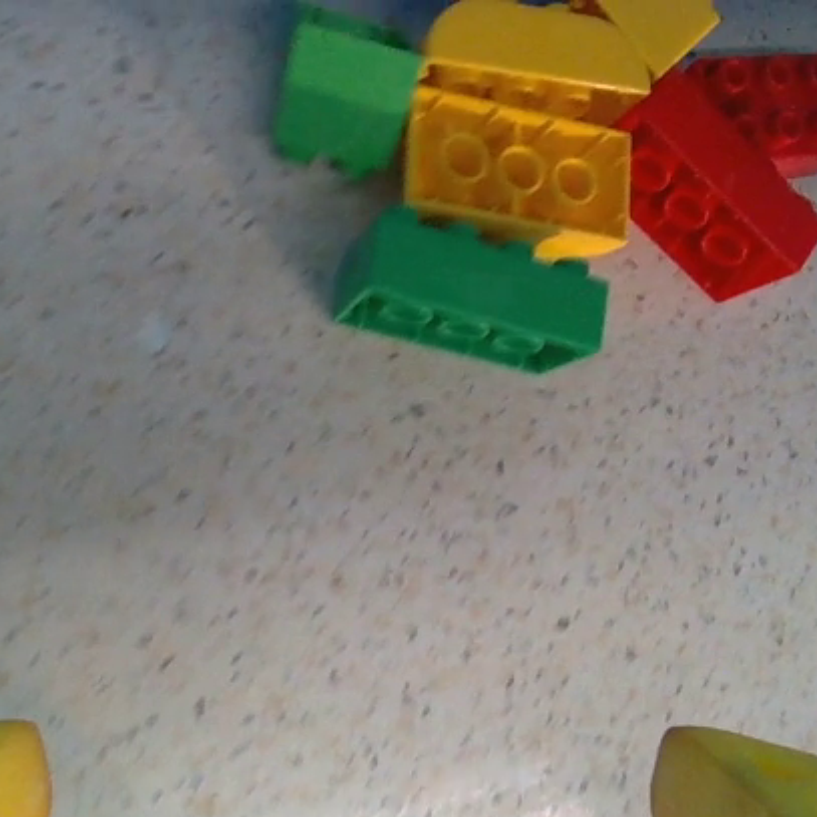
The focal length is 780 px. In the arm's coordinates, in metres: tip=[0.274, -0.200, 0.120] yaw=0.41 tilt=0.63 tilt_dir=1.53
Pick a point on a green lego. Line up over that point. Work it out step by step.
Green lego: pixel (420, 282)
Going straight down, the gripper lands at: (221, 652)
Gap right in the image ~ 0.041 m
Gap up in the image ~ 0.089 m
Image right, in the arm's axes = (cos(yaw), sin(yaw)) = (cos(0.41), sin(0.41)) = (0.917, 0.399)
Image up, in the arm's axes = (-sin(yaw), cos(yaw)) = (-0.399, 0.917)
Move = gap right * image right + gap up * image up = 0.041 * (0.917, 0.399) + 0.089 * (-0.399, 0.917) = (0.002, 0.098) m
Target = tip + move = (0.274, -0.200) + (0.002, 0.098) = (0.276, -0.102) m
Distance to move = sqrt(0.002**2 + 0.098**2) = 0.098 m
Already lined up (within 0.02 m)? 0.098 >= 0.02, so no
